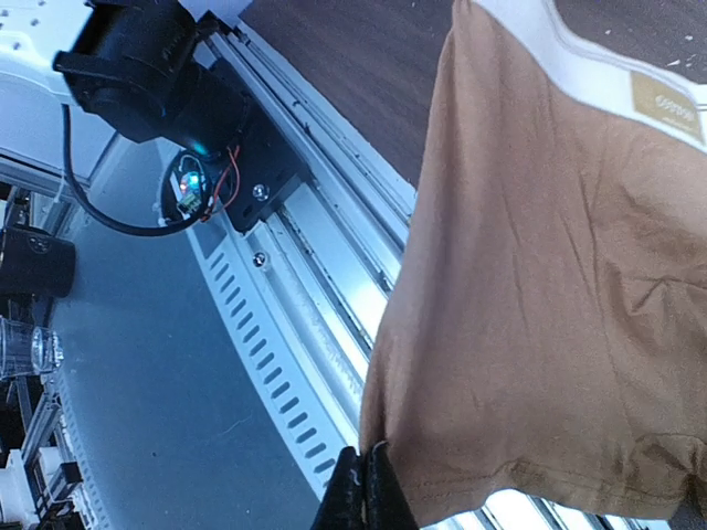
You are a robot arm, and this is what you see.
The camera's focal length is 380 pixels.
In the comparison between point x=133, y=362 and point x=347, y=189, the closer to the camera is point x=347, y=189.
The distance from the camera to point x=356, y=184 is 231 millimeters.
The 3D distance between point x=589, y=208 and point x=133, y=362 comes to 381 millimeters.
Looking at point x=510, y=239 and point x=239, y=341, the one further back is point x=239, y=341.
